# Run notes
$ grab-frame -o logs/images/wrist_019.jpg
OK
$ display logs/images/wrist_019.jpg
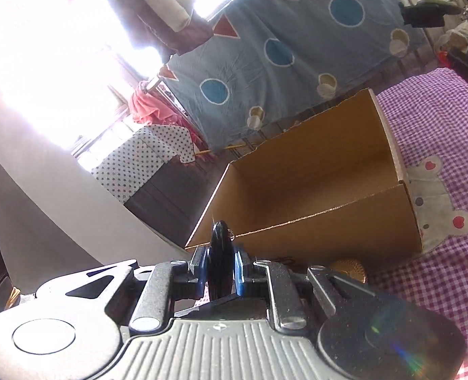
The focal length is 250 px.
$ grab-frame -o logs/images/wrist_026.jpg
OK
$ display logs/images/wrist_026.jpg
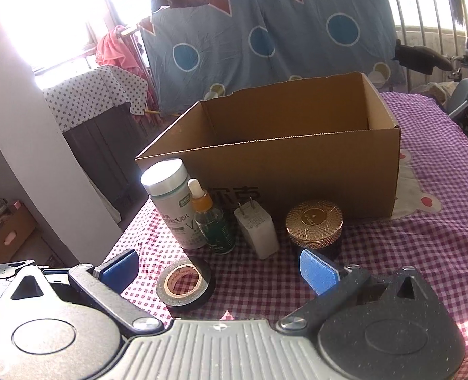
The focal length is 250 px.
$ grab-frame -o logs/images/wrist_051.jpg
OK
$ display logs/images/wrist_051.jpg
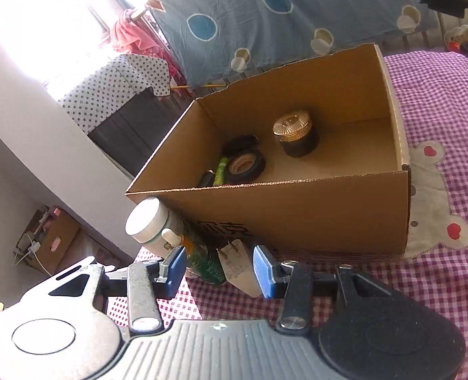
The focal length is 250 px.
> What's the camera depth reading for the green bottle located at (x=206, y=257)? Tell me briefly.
Close to 23.8 cm.
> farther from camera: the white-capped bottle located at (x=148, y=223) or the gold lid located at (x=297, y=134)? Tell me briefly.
The gold lid.
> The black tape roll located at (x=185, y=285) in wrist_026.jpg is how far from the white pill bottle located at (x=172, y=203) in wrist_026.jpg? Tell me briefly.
About 8.8 cm, straight-line.
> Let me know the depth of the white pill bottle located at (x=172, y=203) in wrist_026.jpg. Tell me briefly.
Approximately 25.3 cm.
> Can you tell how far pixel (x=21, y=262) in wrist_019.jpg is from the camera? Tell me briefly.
Somewhere near 97.4 cm.
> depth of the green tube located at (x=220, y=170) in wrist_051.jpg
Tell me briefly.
Estimated at 38.2 cm.
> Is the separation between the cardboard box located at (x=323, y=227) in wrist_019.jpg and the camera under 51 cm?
Yes.
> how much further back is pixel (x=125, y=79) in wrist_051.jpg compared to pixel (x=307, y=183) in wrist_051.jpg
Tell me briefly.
Approximately 89.8 cm.
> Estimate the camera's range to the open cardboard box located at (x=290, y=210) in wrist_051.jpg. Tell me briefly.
Somewhere near 18.1 cm.
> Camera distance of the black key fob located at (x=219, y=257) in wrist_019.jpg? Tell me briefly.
12.7 cm or so.
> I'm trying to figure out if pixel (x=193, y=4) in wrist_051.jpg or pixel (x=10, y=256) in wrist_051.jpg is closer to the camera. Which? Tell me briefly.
It looks like pixel (x=10, y=256) in wrist_051.jpg is nearer.
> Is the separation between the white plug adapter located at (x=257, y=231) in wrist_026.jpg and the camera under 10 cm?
No.
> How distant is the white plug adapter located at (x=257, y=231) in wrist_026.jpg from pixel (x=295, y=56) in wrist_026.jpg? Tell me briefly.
I get 140.4 cm.
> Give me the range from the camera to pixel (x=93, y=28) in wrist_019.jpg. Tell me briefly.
Approximately 165.1 cm.
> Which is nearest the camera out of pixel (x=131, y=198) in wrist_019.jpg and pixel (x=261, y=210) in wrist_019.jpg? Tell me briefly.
Pixel (x=261, y=210) in wrist_019.jpg is closest.
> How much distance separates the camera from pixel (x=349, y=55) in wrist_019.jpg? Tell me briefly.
Depth: 117.9 cm.
